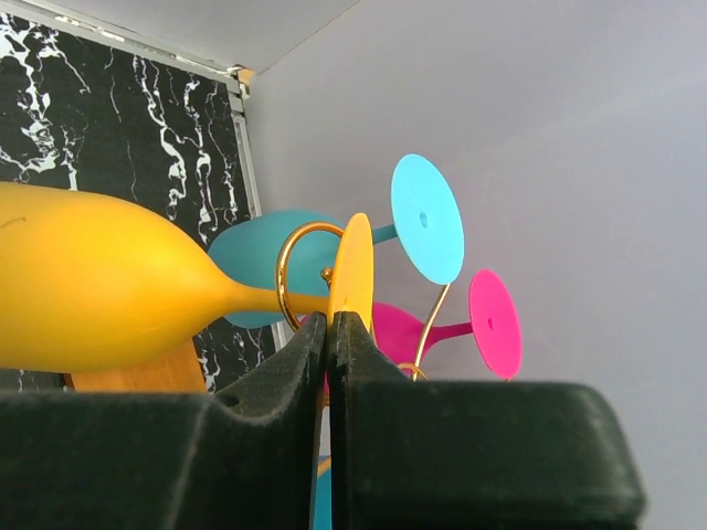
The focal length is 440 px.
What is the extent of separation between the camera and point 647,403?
1.171ft

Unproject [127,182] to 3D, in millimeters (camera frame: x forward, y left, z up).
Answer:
(469, 247, 94)

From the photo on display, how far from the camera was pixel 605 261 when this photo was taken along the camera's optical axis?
37.2 centimetres

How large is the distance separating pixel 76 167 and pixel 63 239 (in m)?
0.35

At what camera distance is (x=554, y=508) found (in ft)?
0.10

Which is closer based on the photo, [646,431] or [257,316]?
[257,316]

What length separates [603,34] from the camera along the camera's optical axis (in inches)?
14.56

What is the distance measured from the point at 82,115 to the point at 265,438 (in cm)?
51.6

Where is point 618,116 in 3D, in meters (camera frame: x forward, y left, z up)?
(0.363, -0.223, 0.129)

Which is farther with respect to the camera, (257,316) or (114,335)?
(257,316)

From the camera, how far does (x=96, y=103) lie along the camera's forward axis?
0.46 metres

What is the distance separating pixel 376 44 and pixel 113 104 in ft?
1.02

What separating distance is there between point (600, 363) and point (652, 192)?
0.493 feet

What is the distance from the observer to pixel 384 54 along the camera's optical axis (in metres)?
0.52

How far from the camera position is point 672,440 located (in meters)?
0.35

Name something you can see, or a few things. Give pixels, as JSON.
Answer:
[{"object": "yellow wine glass", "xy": [99, 282]}]

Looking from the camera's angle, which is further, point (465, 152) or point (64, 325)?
point (465, 152)

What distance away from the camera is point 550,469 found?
0.099 feet
